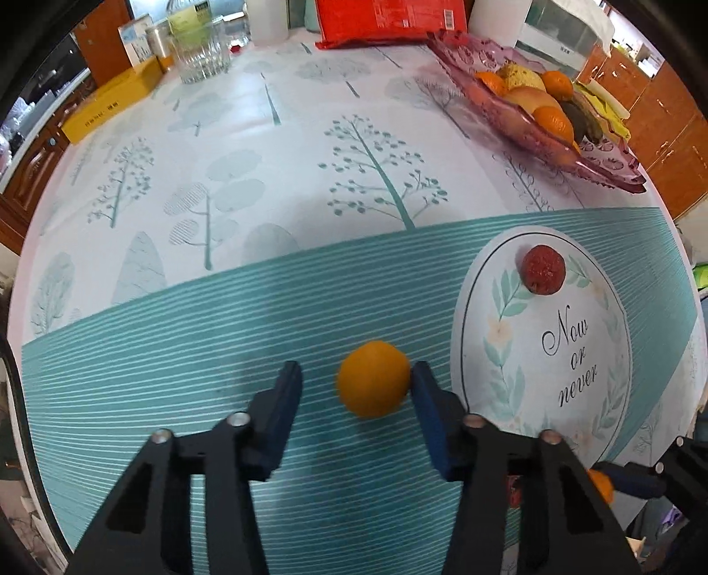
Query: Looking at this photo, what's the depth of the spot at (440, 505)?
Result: Somewhere near 11.4 centimetres.
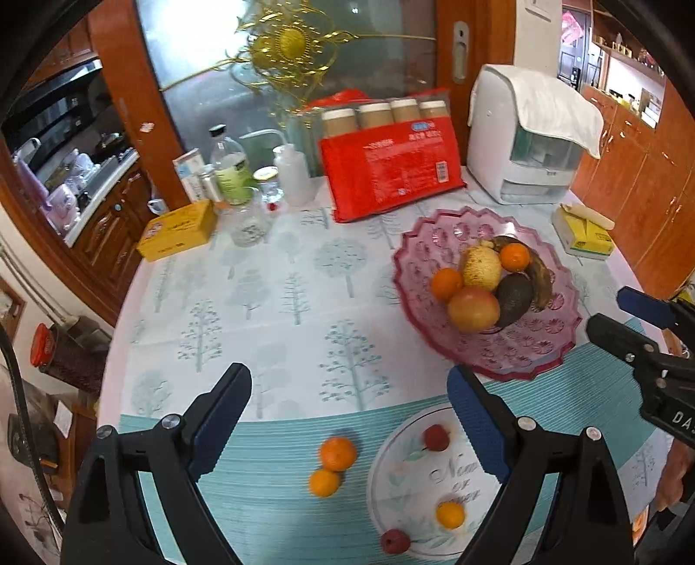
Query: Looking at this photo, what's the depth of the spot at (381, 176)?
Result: Somewhere near 42.5 centimetres.
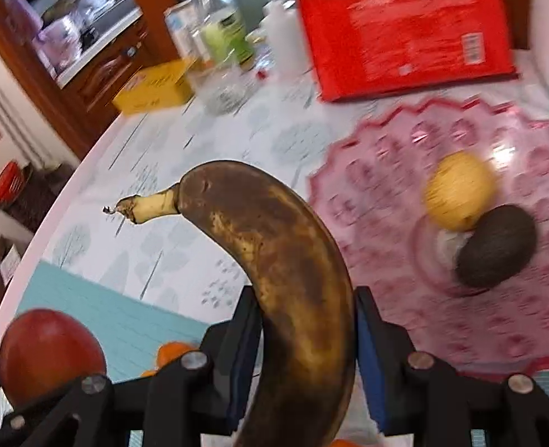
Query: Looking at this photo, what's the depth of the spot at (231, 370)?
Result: Somewhere near 7.8 centimetres.
